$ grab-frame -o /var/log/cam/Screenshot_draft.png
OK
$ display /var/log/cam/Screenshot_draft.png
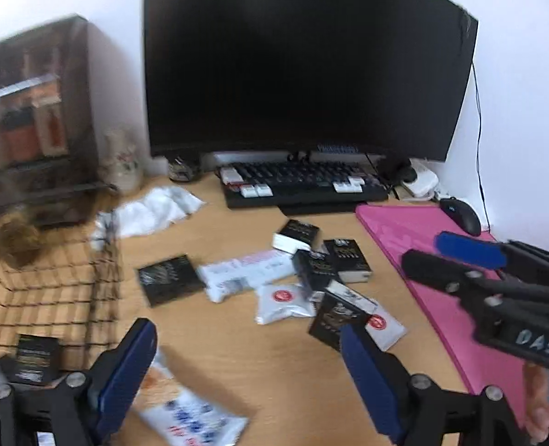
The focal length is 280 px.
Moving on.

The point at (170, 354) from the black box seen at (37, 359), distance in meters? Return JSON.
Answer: {"result_m": 0.132}
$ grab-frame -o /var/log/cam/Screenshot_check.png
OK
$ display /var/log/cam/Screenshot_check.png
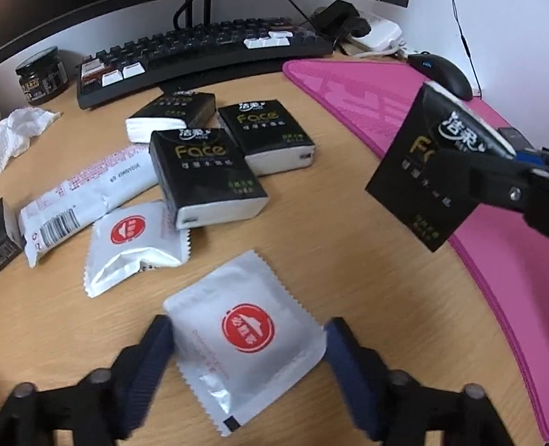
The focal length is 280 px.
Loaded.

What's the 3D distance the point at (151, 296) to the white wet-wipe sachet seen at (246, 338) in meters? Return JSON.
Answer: {"result_m": 0.052}
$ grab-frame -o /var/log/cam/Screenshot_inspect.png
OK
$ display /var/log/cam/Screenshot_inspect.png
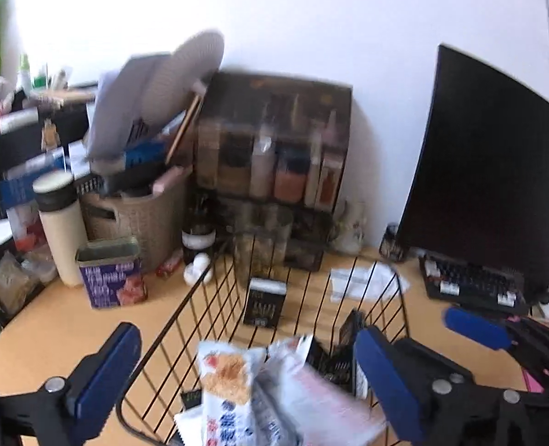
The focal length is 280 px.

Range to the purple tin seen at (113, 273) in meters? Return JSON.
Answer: {"result_m": 0.330}
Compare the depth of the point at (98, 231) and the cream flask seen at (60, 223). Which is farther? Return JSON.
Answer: {"result": "point at (98, 231)"}
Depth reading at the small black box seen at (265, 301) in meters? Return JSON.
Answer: {"result_m": 0.355}
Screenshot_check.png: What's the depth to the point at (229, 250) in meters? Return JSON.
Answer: {"result_m": 0.145}
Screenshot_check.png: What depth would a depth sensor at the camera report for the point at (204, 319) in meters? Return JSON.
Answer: {"result_m": 0.114}
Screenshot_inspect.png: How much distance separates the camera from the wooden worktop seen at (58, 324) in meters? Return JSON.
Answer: {"result_m": 0.304}
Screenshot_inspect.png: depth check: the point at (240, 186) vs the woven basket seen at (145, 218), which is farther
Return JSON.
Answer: {"result": "point at (240, 186)"}
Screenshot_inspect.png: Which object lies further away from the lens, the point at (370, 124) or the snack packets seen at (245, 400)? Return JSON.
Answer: {"result": "point at (370, 124)"}
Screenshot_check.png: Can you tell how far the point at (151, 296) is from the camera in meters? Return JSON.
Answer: {"result_m": 0.126}
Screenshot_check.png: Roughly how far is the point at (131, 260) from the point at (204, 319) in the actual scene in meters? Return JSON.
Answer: {"result_m": 0.046}
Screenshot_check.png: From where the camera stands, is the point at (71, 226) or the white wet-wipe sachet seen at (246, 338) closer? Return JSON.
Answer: {"result": "white wet-wipe sachet seen at (246, 338)"}
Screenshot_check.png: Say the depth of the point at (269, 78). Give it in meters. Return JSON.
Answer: {"result_m": 0.273}
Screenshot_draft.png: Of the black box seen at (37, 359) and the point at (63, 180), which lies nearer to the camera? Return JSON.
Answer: {"result": "black box seen at (37, 359)"}
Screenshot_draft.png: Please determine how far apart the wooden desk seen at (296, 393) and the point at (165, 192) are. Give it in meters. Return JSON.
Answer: {"result_m": 0.339}
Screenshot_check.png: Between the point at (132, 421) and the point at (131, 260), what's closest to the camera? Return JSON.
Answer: {"result": "point at (132, 421)"}
